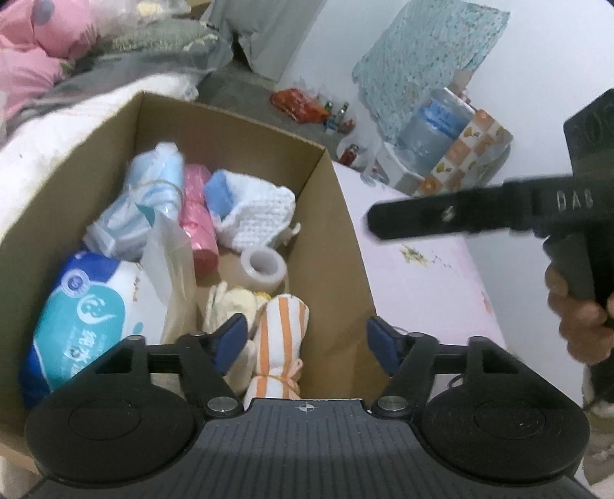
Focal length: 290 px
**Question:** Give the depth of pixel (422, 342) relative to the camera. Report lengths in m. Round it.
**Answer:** ~0.09 m.

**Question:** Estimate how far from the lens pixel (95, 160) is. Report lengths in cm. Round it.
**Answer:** ~18 cm.

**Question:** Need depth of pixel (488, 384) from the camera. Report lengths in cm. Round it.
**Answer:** ~6 cm.

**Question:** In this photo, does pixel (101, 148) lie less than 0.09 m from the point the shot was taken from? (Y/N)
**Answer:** N.

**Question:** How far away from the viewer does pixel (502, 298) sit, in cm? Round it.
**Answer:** ~88 cm.

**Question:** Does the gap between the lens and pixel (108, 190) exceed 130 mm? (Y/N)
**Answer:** Y.

